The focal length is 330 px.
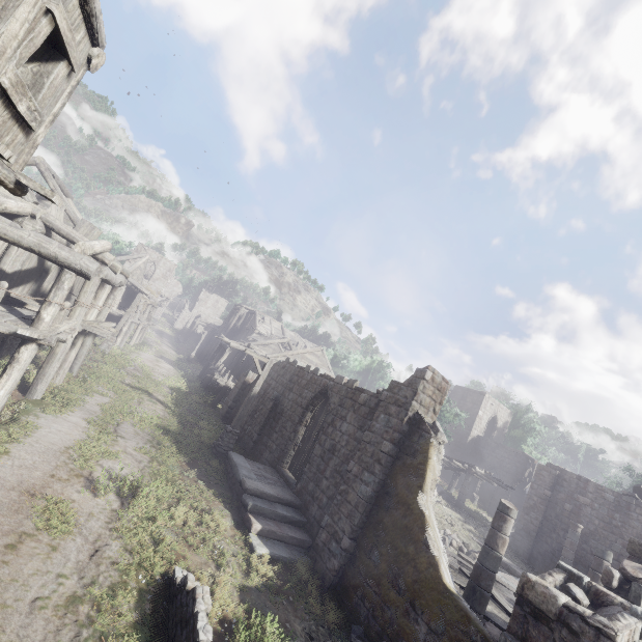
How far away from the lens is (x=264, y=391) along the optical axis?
19605 mm

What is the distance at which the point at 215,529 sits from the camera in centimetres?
937

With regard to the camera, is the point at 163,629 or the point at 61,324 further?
the point at 61,324

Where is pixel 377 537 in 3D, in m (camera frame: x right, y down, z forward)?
(1.54, 5.94, 9.16)

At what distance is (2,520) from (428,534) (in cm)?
881

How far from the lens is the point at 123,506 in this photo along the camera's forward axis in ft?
26.1

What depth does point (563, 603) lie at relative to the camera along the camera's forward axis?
5454 mm

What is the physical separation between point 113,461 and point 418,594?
8650 millimetres

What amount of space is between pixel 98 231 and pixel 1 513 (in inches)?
572

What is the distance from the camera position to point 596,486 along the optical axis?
21.2m

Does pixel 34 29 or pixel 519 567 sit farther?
pixel 519 567

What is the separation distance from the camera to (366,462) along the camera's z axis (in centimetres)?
1042

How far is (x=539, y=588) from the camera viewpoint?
5722 millimetres

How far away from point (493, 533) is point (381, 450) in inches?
150

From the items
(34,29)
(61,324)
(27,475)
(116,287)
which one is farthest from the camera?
(116,287)

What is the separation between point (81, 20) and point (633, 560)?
14736 millimetres

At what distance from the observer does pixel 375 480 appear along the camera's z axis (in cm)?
980

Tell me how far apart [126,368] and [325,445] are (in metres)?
15.2

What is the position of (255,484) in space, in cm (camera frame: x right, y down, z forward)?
(-226, 568, 1162)

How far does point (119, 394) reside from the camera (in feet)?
50.0

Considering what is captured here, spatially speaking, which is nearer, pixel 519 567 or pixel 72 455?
pixel 72 455

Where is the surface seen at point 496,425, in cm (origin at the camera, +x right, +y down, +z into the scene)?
(1991, 1186, 3757)

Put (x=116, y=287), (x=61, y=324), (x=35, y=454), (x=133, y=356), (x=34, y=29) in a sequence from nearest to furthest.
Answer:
1. (x=34, y=29)
2. (x=35, y=454)
3. (x=61, y=324)
4. (x=116, y=287)
5. (x=133, y=356)
